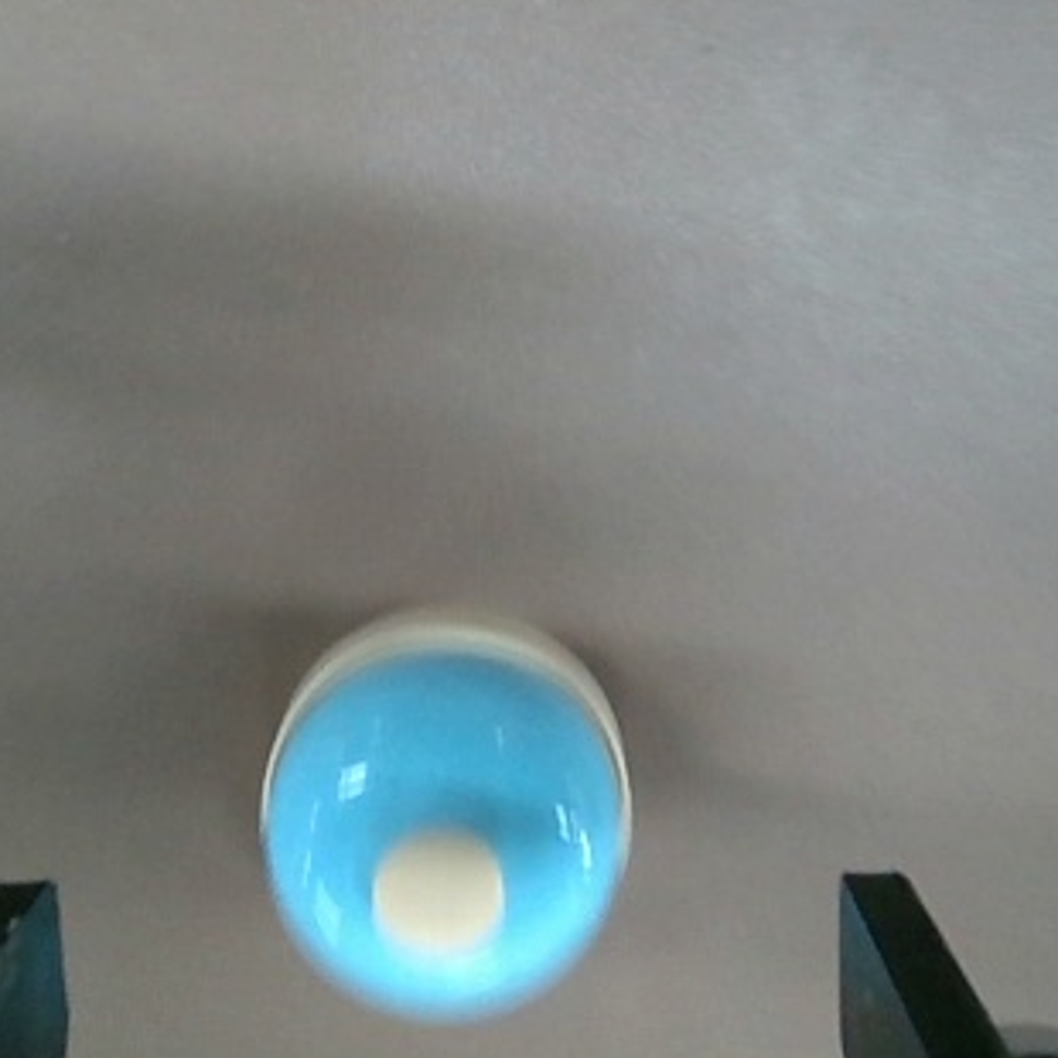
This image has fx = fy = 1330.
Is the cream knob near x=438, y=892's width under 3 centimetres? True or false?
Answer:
True.
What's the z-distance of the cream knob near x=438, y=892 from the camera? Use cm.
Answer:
18.8 centimetres.
